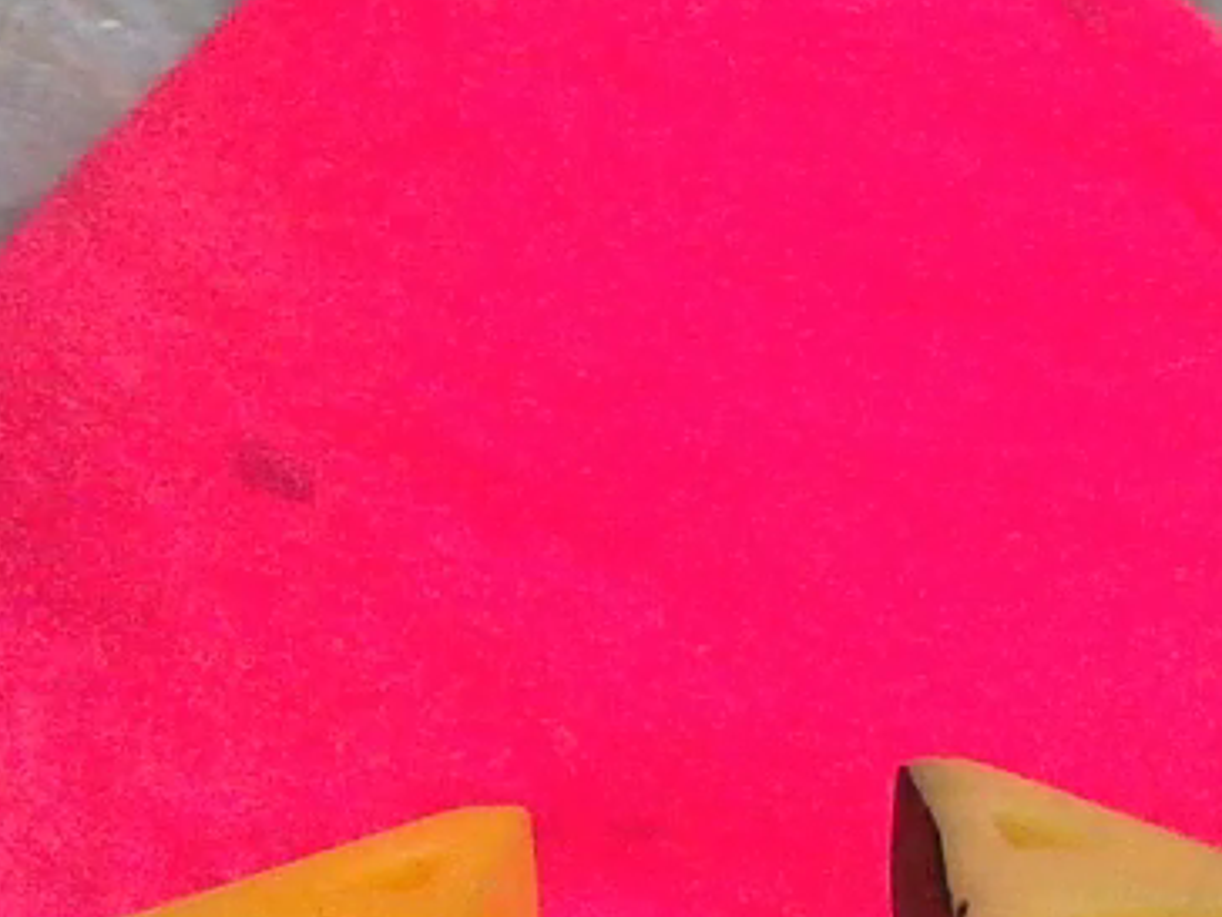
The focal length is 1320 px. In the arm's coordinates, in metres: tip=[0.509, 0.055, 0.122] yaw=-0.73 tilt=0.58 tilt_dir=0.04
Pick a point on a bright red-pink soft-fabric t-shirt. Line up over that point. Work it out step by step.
Bright red-pink soft-fabric t-shirt: at (746, 310)
Going straight down, the gripper lands at: (405, 552)
Error right in the picture ~ 0.055 m
Error up in the picture ~ 0.033 m
Picture right, in the arm's axes = (cos(yaw), sin(yaw)) = (cos(-0.73), sin(-0.73)) = (0.745, -0.667)
Picture up, in the arm's axes = (-sin(yaw), cos(yaw)) = (0.667, 0.745)
Move = error right * picture right + error up * picture up = 0.055 * (0.745, -0.667) + 0.033 * (0.667, 0.745) = (0.063, -0.012) m
New position = tip + move = (0.509, 0.055) + (0.063, -0.012) = (0.572, 0.043) m
Distance to move = sqrt(0.063**2 + (-0.012)**2) = 0.064 m
Lined up already (within 0.02 m)? 0.064 >= 0.02, so no
